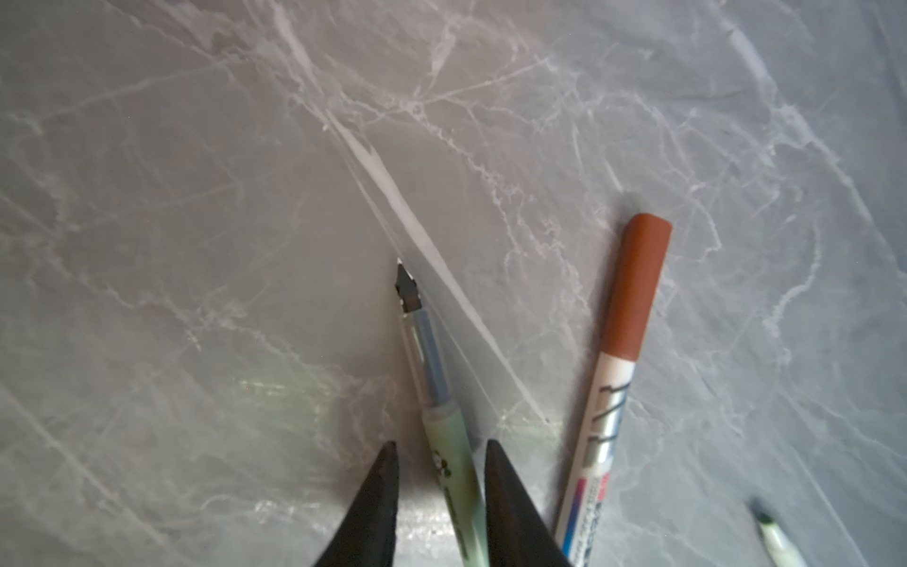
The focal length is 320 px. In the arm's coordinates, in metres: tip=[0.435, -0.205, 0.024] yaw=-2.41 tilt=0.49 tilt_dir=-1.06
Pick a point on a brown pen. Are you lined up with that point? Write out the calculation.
Brown pen: at (612, 387)
Where the gripper would land: (444, 458)
Error right in the picture ≈ 0.051 m
Error up in the picture ≈ 0.019 m
Picture right, in the arm's axes = (cos(yaw), sin(yaw)) = (cos(-2.41), sin(-2.41)) = (-0.744, -0.668)
Picture up, in the arm's axes = (-sin(yaw), cos(yaw)) = (0.668, -0.744)
Move = error right × picture right + error up × picture up = 0.051 × (-0.744, -0.668) + 0.019 × (0.668, -0.744) = (-0.025, -0.048) m
New position = tip + move = (0.435, -0.205) + (-0.025, -0.048) = (0.410, -0.253) m
Length of the move = √((-0.025)² + (-0.048)²) = 0.054 m
Lined up (within 0.02 m)? 0.054 ≥ 0.02, so no
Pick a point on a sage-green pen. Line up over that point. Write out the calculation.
Sage-green pen: at (458, 480)
Where the gripper would land: (444, 458)
Error right in the picture ≈ 0.004 m
Error up in the picture ≈ -0.005 m
Picture right, in the arm's axes = (cos(yaw), sin(yaw)) = (cos(-2.41), sin(-2.41)) = (-0.744, -0.668)
Picture up, in the arm's axes = (-sin(yaw), cos(yaw)) = (0.668, -0.744)
Move = error right × picture right + error up × picture up = 0.004 × (-0.744, -0.668) + (-0.005) × (0.668, -0.744) = (-0.006, 0.001) m
New position = tip + move = (0.435, -0.205) + (-0.006, 0.001) = (0.429, -0.204) m
Length of the move = √((-0.006)² + 0.001²) = 0.006 m
Lined up to begin with (within 0.02 m)? 0.006 < 0.02, so yes
